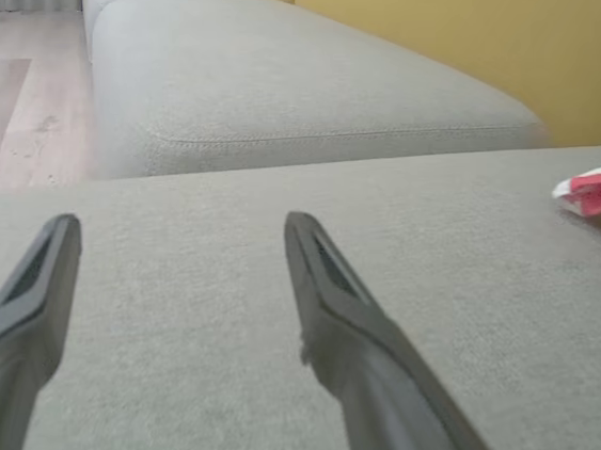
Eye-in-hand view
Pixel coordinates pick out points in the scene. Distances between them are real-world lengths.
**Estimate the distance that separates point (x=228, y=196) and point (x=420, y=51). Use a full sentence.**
Measured point to point, point (x=228, y=196) and point (x=420, y=51) are 800 millimeters apart.

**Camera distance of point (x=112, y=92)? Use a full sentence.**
From the viewpoint of this photo, point (x=112, y=92) is 720 millimeters away.

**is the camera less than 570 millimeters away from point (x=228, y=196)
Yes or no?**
Yes

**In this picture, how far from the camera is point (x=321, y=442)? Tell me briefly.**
Along the camera's viewing axis, point (x=321, y=442) is 195 millimeters out.

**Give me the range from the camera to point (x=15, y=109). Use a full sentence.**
The distance between the camera and point (x=15, y=109) comes out to 1453 millimeters.

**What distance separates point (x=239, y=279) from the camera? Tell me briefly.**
The camera is separated from point (x=239, y=279) by 267 millimeters.

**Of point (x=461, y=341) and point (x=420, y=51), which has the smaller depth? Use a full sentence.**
Between point (x=461, y=341) and point (x=420, y=51), the one more in the foreground is point (x=461, y=341).

